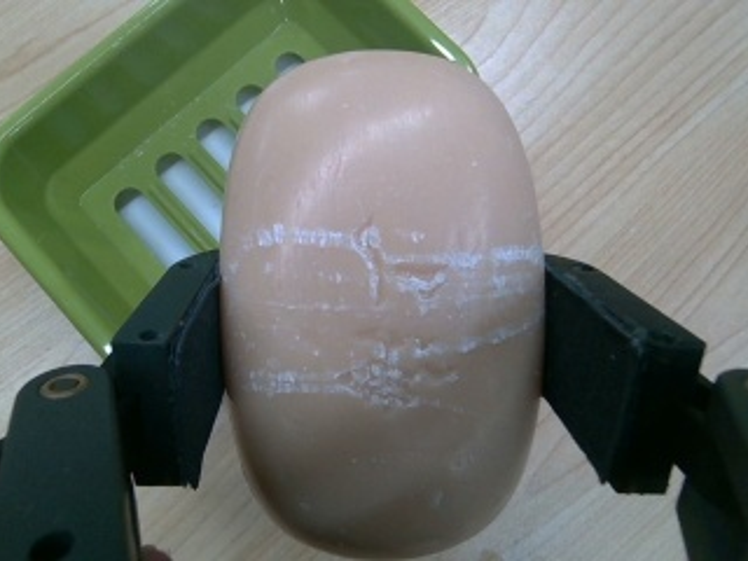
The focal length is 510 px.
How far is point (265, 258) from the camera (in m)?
0.076
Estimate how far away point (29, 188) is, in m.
0.150
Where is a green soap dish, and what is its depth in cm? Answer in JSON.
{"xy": [101, 164], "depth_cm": 16.2}
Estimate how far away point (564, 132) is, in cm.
17.7
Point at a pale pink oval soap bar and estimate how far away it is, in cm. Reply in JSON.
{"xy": [384, 258], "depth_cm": 7.2}
